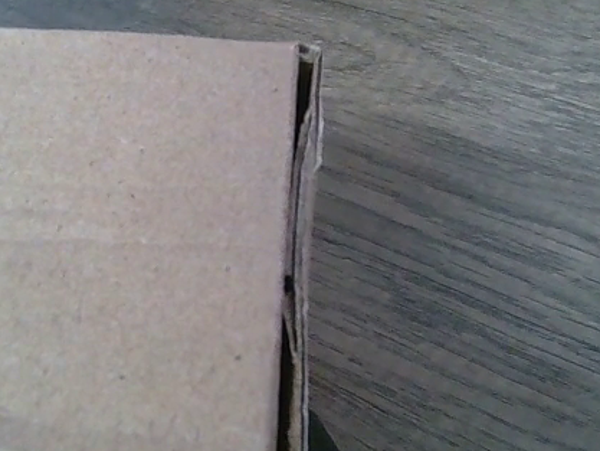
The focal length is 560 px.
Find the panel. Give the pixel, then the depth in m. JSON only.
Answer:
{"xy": [46, 241], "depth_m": 0.058}

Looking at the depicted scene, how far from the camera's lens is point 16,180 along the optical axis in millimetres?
62

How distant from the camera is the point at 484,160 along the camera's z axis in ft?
0.602

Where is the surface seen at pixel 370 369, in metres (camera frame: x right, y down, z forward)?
(0.019, 0.040, 0.156)

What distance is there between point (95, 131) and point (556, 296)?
13.5 cm

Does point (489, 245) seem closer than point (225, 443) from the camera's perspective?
No

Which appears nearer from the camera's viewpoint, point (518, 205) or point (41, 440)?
point (41, 440)

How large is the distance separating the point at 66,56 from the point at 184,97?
18 mm

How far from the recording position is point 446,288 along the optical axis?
0.164 metres

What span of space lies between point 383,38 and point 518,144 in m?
0.069

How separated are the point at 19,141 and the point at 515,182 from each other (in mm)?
151

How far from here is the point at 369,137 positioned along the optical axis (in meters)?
0.196

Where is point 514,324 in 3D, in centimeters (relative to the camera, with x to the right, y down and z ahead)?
(5.8, 2.7, 15.6)

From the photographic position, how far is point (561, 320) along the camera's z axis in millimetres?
154

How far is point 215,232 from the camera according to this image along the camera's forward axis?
0.060 m

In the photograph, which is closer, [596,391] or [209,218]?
[209,218]

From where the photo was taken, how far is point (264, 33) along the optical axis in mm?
232

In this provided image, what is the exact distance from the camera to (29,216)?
2.35 inches
